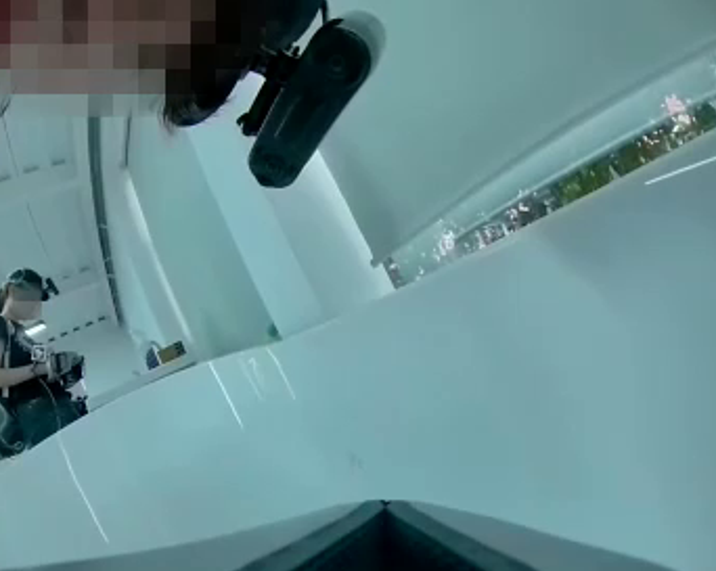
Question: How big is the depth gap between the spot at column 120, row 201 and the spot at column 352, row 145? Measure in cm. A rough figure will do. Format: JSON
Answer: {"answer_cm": 129}

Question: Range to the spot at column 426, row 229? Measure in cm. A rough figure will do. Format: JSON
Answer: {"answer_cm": 53}

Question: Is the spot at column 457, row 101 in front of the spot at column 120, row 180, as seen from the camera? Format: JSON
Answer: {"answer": true}

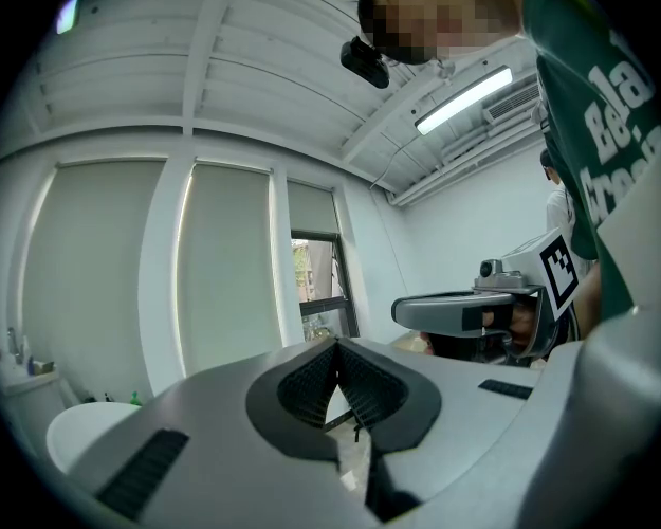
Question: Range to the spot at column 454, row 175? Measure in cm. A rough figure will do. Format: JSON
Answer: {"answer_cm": 161}

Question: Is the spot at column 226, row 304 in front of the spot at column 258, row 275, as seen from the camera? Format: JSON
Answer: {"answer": true}

